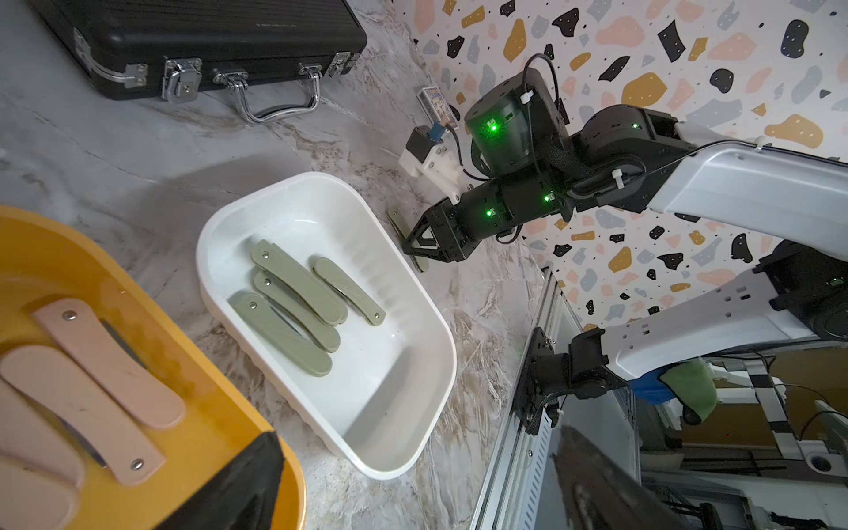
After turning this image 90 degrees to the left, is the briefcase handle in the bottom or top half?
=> bottom
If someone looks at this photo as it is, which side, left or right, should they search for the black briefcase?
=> left
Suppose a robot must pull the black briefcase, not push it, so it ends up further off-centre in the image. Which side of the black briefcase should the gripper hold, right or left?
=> left
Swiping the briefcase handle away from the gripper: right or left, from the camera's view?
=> left
